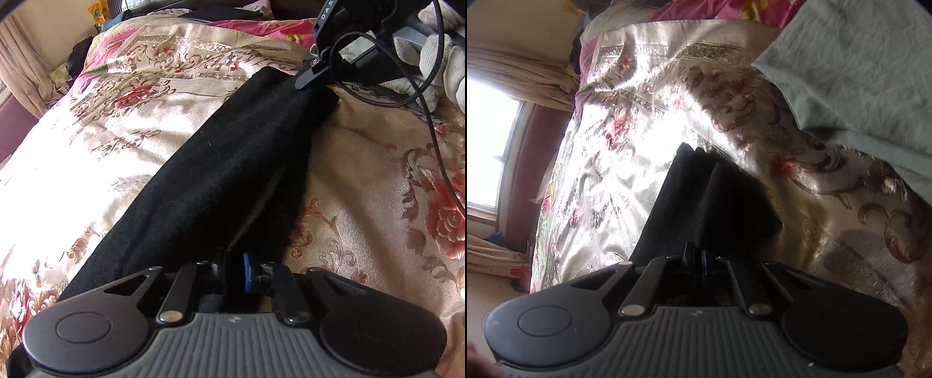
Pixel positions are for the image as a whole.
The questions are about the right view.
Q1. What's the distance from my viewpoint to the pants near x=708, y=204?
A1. From where the picture was taken, the pants near x=708, y=204 is about 14.3 centimeters away.

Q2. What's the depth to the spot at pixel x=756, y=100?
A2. The depth of the spot at pixel x=756, y=100 is 17.9 centimeters.

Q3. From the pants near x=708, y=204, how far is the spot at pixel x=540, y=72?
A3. A straight line from the pants near x=708, y=204 to the spot at pixel x=540, y=72 would be 199.5 centimeters long.

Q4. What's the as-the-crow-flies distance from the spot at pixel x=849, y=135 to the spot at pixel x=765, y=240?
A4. A straight line from the spot at pixel x=849, y=135 to the spot at pixel x=765, y=240 would be 8.7 centimeters long.

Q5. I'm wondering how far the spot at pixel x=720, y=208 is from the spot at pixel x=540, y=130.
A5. The Euclidean distance from the spot at pixel x=540, y=130 to the spot at pixel x=720, y=208 measures 202.8 centimeters.

